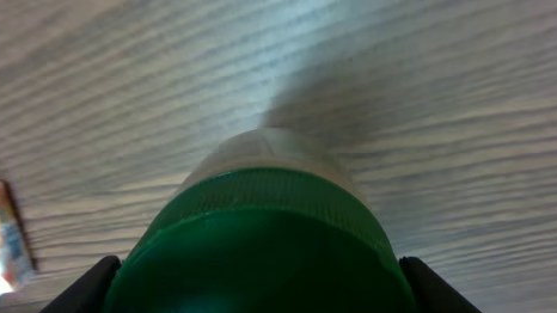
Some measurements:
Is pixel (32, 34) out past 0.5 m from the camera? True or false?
False.
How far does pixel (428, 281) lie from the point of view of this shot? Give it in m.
0.081
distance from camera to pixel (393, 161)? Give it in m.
0.236
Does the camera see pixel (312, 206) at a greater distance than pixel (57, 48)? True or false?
False.
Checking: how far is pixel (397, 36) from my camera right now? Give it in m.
0.216
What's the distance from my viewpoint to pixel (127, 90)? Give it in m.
0.243
